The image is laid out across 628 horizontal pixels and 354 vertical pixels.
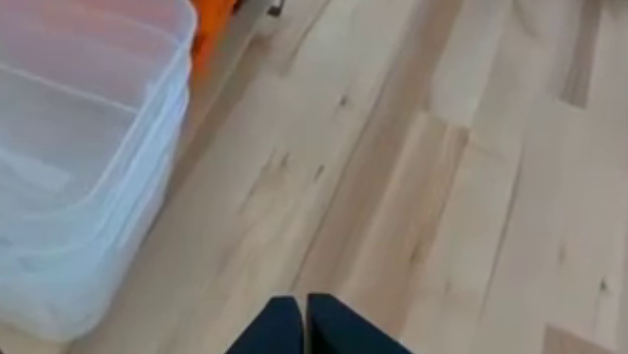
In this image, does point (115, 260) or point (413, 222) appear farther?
point (413, 222)

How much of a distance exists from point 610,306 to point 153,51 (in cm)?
35.7

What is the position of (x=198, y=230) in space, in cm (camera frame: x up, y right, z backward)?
(-3.6, -7.9, -43.1)

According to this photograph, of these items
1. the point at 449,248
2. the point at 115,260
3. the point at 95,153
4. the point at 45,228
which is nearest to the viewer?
the point at 45,228

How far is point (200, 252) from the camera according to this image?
16.61 inches

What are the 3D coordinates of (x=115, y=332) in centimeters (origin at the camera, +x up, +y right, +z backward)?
(-9.3, -11.8, -37.3)

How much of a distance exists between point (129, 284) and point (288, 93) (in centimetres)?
21.4

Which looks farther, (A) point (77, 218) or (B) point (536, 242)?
(B) point (536, 242)

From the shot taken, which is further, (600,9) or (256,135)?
(600,9)

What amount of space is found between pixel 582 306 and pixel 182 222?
11.10 inches

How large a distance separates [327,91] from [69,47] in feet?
0.80

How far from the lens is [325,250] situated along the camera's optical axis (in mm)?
447

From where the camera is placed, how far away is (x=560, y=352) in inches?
17.33

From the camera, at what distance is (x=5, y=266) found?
0.832 feet

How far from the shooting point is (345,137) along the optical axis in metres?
0.52

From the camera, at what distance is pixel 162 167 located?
0.34m

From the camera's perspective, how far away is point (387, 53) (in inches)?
23.27

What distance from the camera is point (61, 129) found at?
1.320ft

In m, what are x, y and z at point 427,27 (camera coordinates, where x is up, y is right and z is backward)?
(0.138, 0.102, -0.627)

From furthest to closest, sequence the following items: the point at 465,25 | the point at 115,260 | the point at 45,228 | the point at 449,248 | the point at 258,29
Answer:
1. the point at 465,25
2. the point at 258,29
3. the point at 449,248
4. the point at 115,260
5. the point at 45,228

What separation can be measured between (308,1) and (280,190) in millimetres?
224

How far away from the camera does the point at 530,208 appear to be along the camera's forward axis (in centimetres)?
51.5

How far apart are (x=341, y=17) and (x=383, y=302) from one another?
0.29m
